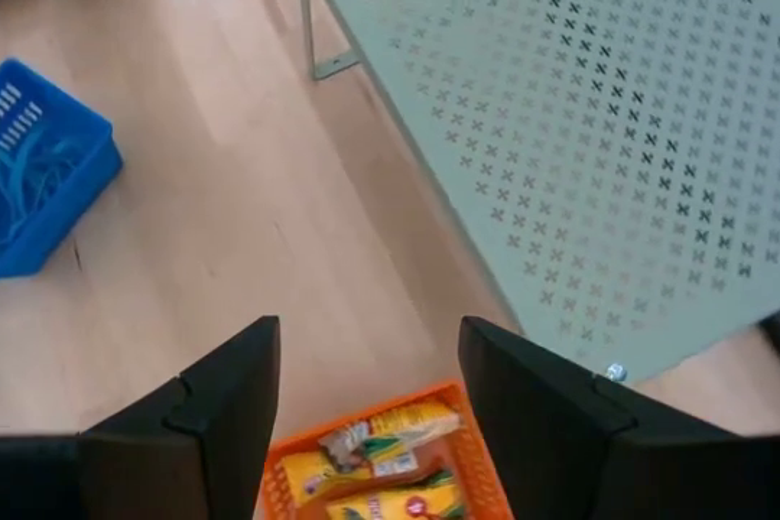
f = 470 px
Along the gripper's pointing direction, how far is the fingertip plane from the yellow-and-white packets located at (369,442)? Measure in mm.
156 millimetres
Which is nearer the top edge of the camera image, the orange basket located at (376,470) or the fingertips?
the fingertips
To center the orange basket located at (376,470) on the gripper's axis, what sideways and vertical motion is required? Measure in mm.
right: 20 millimetres, down: 197 millimetres
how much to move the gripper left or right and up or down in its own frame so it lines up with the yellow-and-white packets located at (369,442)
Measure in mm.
right: 14 millimetres, down: 171 millimetres
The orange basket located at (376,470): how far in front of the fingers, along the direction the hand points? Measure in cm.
15.8 centimetres
